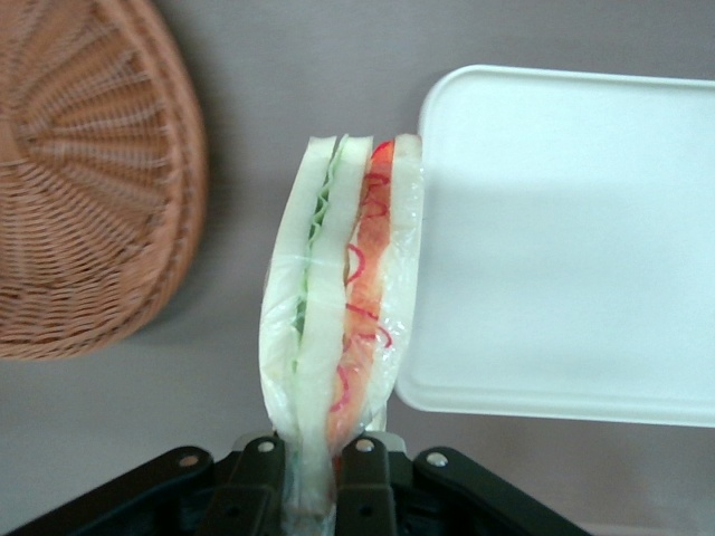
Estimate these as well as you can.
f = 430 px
**Question:** distance camera the sandwich at (341, 302)
Roughly is fine. Answer in a sentence.
**Answer:** The distance between the camera and the sandwich at (341, 302) comes out to 130 mm.

**Question:** Looking at this photo, what's the depth of the cream tray at (571, 245)? Roughly is fine. Answer in a sentence.
**Answer:** The range from the camera to the cream tray at (571, 245) is 318 mm.

**Question:** What distance is the reddish-brown basket at (84, 178) from the camera at? Roughly is fine. Answer in a sentence.
**Answer:** The range from the camera to the reddish-brown basket at (84, 178) is 299 mm.

**Question:** Could you estimate how far pixel (239, 250) is from the camera? Roughly is fine. Answer in a sentence.
**Answer:** Pixel (239, 250) has a depth from the camera of 325 mm.

